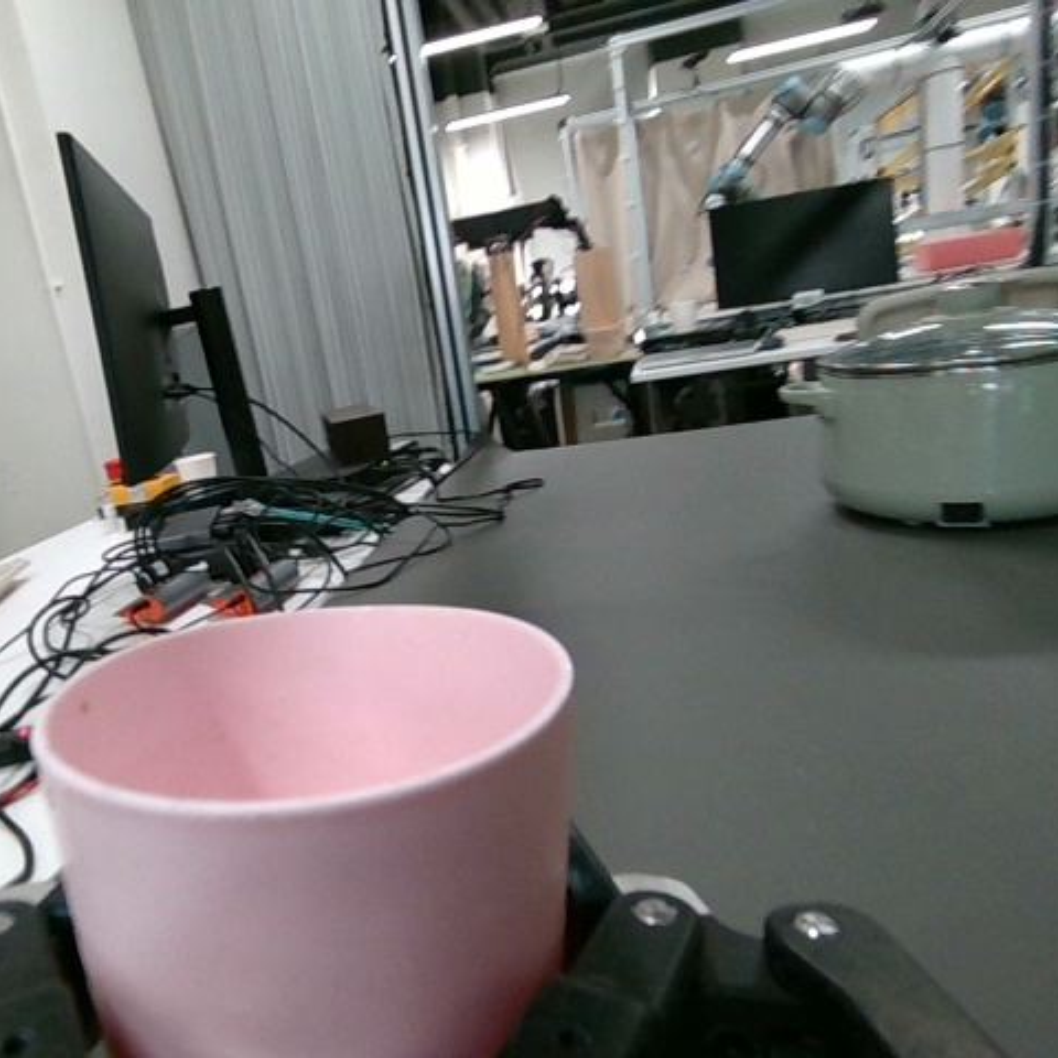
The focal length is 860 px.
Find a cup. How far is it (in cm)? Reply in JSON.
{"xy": [309, 805], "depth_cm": 8.7}
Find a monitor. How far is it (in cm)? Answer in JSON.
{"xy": [825, 241], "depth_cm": 266.6}
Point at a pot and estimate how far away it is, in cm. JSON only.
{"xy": [962, 417], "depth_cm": 66.2}
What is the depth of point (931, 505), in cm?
69.6
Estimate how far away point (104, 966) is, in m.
0.101
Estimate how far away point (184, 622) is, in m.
0.847
